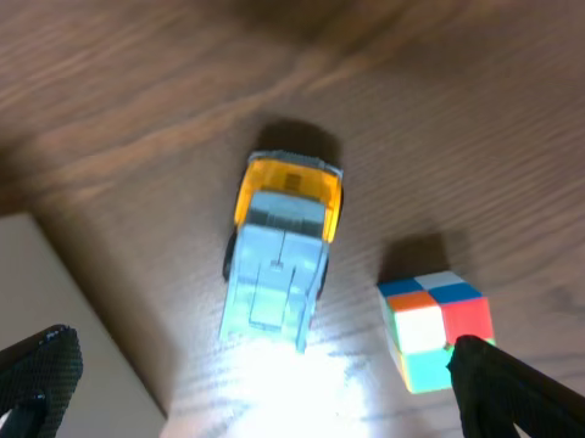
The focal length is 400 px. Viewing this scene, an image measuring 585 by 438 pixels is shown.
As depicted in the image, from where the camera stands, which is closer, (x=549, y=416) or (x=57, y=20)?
(x=549, y=416)

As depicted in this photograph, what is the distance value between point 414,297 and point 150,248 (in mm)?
175

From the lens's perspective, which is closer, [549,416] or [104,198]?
[549,416]

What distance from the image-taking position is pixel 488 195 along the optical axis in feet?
0.861

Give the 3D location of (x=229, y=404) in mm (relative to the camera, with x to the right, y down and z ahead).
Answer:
(-46, 136, 286)

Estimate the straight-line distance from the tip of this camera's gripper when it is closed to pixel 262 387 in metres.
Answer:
0.209

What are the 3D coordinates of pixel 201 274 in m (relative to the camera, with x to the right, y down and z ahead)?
(-0.064, 0.039, 0.272)

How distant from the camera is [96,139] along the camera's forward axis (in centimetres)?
25.9

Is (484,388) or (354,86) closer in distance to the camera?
(484,388)

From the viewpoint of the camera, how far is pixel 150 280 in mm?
273

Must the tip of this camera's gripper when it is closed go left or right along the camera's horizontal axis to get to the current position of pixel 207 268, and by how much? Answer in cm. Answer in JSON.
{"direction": "left", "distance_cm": 5.1}

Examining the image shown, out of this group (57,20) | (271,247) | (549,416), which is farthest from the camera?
(57,20)

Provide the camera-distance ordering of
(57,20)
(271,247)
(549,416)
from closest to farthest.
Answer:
(549,416), (271,247), (57,20)

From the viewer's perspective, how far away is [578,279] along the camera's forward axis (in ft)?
0.885

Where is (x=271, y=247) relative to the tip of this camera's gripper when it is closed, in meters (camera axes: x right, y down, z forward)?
(-0.003, -0.021, 0.094)

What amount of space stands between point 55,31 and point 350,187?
0.222m

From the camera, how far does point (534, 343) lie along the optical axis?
0.277 m

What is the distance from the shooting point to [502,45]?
0.249 metres

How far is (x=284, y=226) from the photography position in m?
0.193

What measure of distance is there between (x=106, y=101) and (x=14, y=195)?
0.096 metres

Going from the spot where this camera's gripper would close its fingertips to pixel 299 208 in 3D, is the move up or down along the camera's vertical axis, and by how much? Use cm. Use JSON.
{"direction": "up", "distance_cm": 4.0}

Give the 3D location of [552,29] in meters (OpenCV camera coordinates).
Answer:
(0.156, -0.114, 0.248)

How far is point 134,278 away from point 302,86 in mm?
174

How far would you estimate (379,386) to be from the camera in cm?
28.3

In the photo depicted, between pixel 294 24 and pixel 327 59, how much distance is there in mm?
30

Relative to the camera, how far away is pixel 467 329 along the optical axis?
22.2 centimetres

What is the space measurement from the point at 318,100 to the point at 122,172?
14.0 cm
